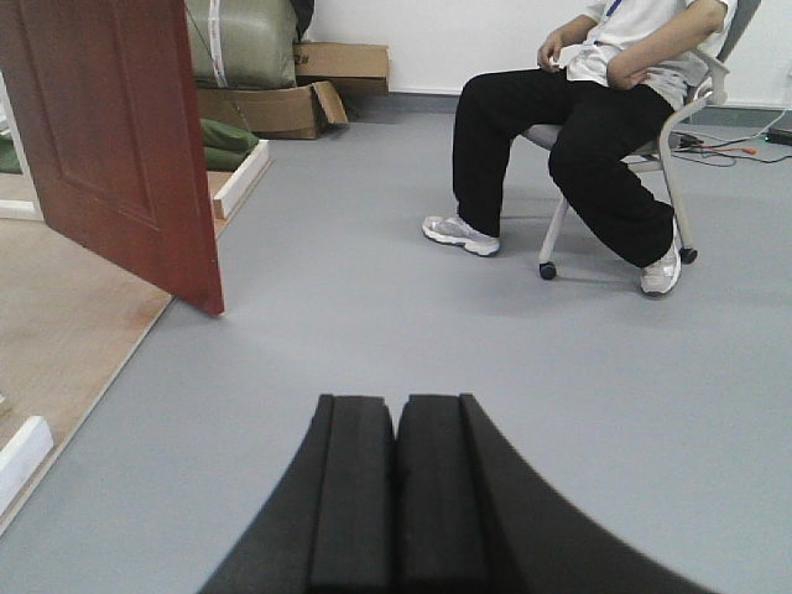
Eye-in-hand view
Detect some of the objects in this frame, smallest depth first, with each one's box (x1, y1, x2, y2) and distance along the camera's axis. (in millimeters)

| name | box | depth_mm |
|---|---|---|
| red wooden door | [0, 0, 223, 316] | 1536 |
| gray office chair | [522, 0, 761, 280] | 1826 |
| white sneaker | [641, 224, 682, 297] | 1835 |
| white sneaker | [422, 217, 500, 256] | 2084 |
| white block | [213, 140, 270, 219] | 2476 |
| dark green cloth | [200, 119, 259, 153] | 2515 |
| green rolled bag | [200, 119, 259, 171] | 2533 |
| green rolled bag | [186, 0, 297, 90] | 2784 |
| cardboard box | [198, 82, 348, 140] | 2924 |
| cardboard box | [293, 42, 389, 95] | 3063 |

